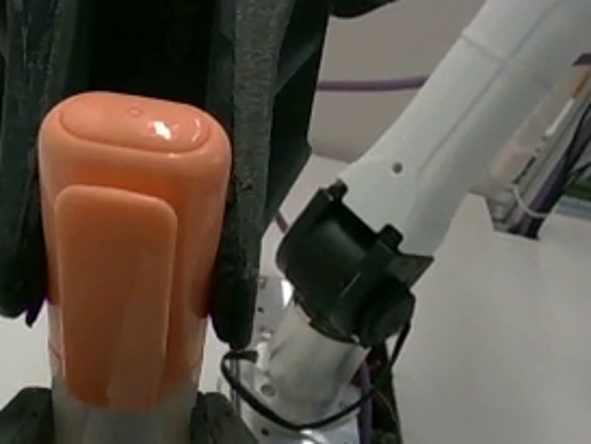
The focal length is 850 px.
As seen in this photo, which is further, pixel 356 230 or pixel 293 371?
pixel 293 371

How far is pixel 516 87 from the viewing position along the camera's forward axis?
0.490m

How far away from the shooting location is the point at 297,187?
0.825 metres

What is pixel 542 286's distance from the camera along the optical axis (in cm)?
85.5

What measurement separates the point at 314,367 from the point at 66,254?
479 mm

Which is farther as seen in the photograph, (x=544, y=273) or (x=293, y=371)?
(x=544, y=273)

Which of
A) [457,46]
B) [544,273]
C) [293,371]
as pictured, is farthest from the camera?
[544,273]

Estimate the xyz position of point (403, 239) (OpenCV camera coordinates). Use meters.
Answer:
(0.061, 0.011, 0.508)

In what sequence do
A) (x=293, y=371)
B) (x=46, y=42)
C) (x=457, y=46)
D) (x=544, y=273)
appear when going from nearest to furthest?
1. (x=46, y=42)
2. (x=457, y=46)
3. (x=293, y=371)
4. (x=544, y=273)

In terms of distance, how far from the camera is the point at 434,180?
504 millimetres

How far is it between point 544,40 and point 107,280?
41.4cm

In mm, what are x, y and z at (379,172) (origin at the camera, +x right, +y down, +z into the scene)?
(47, -28, 512)

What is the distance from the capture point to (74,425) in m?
0.127

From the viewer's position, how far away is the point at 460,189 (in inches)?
20.21

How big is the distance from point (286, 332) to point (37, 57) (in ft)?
1.546

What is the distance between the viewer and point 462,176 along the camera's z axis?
20.02 inches

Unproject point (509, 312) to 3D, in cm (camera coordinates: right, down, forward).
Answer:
(19.1, 8.5, 80.4)

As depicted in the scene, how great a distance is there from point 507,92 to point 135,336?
409 millimetres

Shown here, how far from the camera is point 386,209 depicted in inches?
20.02

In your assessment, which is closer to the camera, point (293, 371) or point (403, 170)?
point (403, 170)

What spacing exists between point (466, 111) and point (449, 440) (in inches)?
10.77

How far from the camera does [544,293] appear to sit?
0.849 meters

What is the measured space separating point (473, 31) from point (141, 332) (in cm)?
41.9
